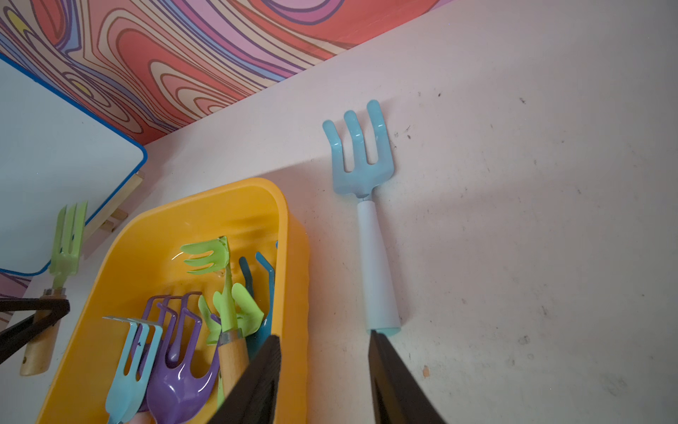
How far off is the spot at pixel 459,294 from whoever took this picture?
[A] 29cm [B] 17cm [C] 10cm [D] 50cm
B

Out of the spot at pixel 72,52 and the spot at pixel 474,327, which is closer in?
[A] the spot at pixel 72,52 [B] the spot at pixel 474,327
B

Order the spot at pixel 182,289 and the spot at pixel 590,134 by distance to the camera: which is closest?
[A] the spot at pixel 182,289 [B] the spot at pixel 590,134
B

